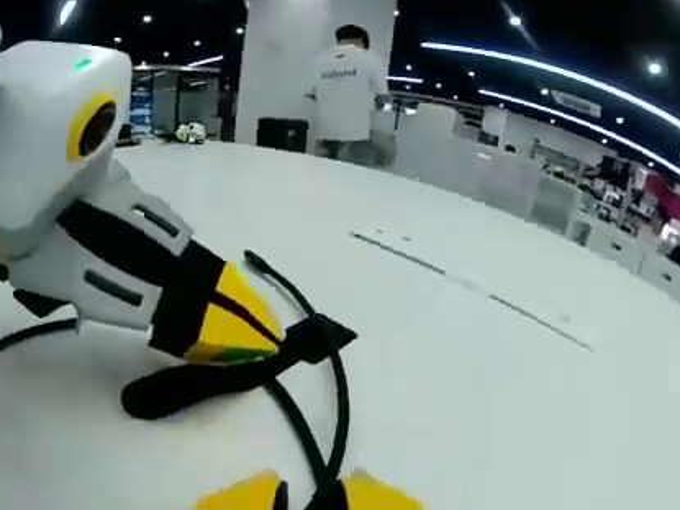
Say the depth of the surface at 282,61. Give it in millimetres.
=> 2772
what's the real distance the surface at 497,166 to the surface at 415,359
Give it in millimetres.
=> 889
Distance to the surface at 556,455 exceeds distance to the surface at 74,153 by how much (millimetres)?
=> 51
